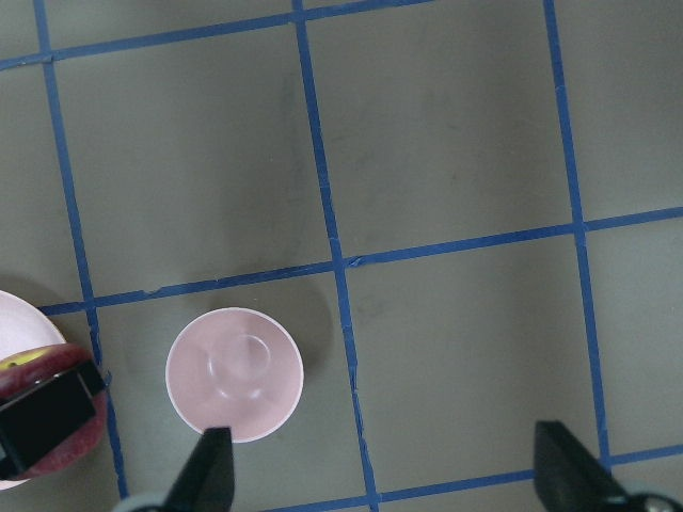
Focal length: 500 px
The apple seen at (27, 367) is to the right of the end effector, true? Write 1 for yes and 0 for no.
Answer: 0
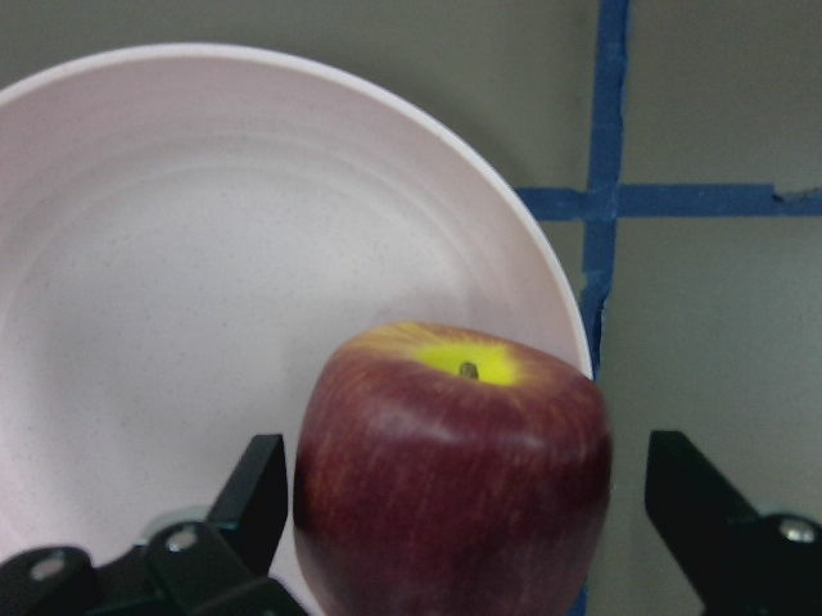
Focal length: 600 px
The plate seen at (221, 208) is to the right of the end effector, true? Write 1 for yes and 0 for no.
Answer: 0
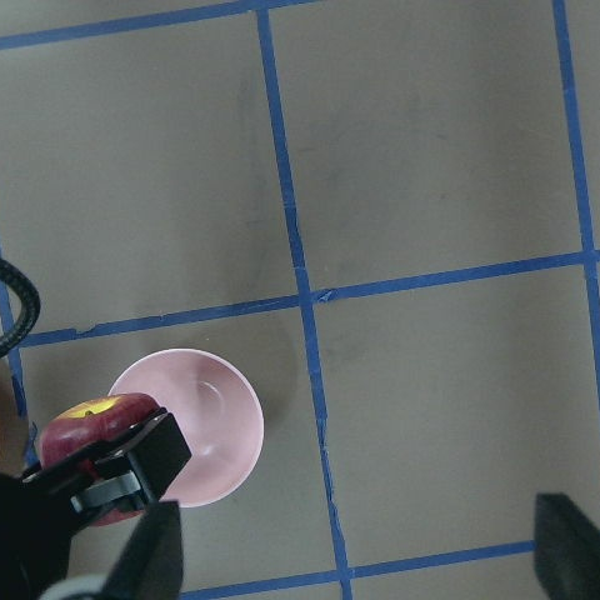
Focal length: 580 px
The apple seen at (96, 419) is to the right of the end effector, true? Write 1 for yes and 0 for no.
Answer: 0
